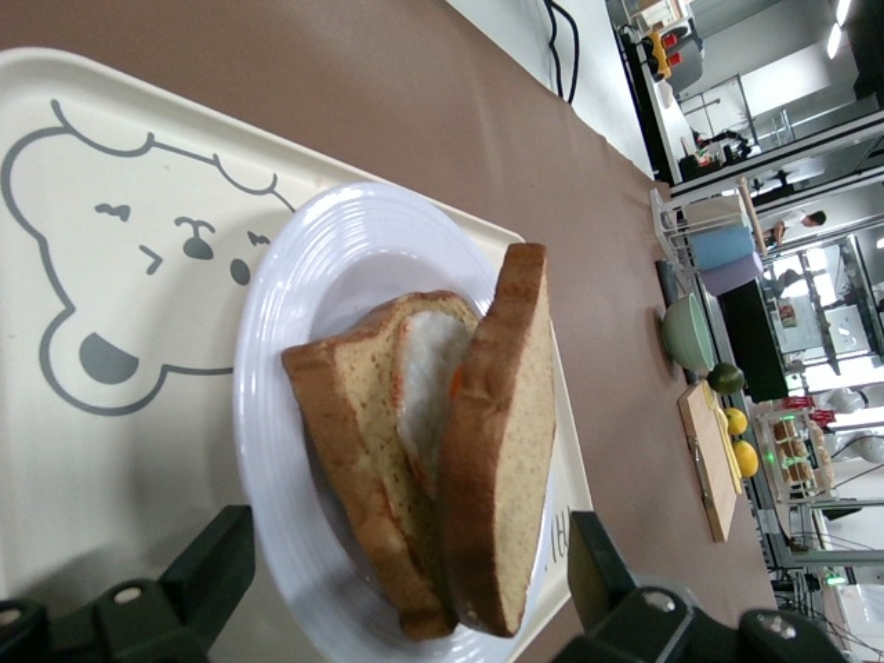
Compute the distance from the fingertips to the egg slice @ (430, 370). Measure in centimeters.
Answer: Distance is 7.0 cm.
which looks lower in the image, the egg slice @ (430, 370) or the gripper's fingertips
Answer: In the image, the gripper's fingertips appear lower than the egg slice @ (430, 370).
